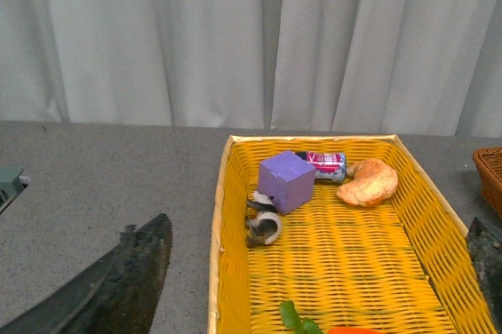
end effector centering move for the yellow basket at (218, 247): left 8cm and down 19cm
fingertip approach offset of the yellow basket at (218, 247): 19cm
